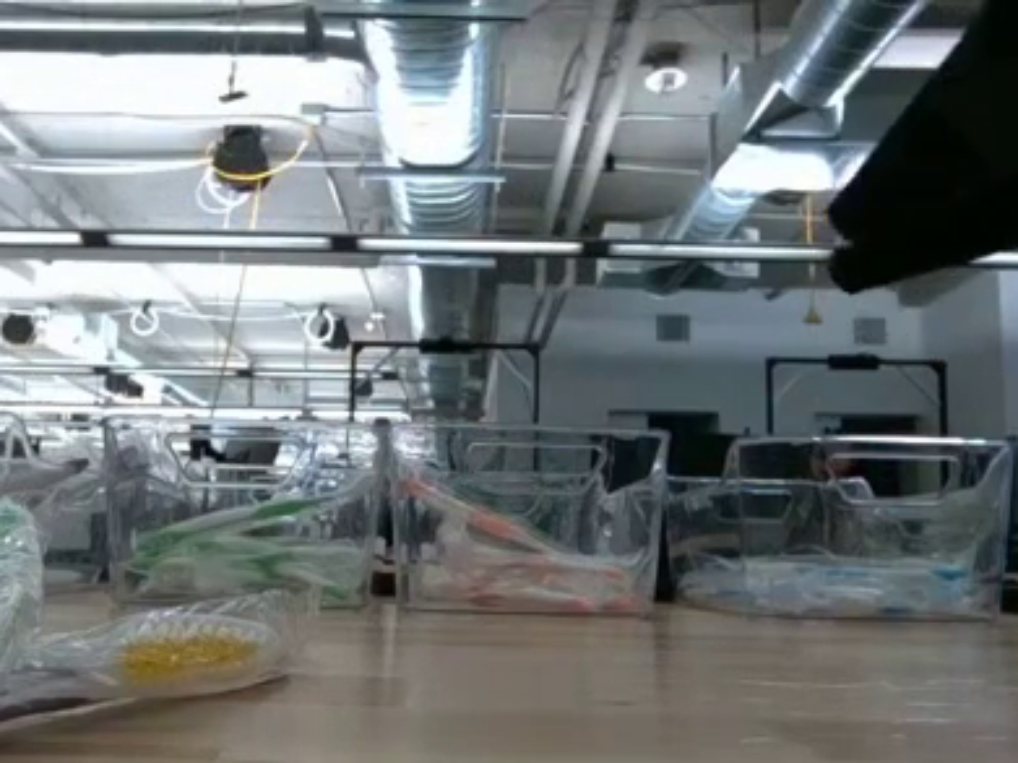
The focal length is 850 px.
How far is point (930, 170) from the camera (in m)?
0.21
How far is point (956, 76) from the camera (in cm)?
21.0
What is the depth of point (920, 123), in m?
0.21
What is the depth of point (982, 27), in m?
0.20
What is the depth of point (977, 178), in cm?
20.9
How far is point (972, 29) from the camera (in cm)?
20.5
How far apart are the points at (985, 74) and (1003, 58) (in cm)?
0.5
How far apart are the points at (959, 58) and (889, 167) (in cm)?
2.8
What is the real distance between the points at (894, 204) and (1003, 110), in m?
0.03
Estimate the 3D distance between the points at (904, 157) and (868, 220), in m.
0.02
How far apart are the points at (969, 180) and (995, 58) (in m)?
0.03
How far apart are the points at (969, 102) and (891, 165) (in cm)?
2.1
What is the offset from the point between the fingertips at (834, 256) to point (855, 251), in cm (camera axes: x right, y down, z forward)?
1.5, -0.6, 1.9
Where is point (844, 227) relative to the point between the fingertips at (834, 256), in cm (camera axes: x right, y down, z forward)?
-0.9, -0.1, -2.6
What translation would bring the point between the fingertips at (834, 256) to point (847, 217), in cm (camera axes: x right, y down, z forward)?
-0.9, -0.4, -2.7
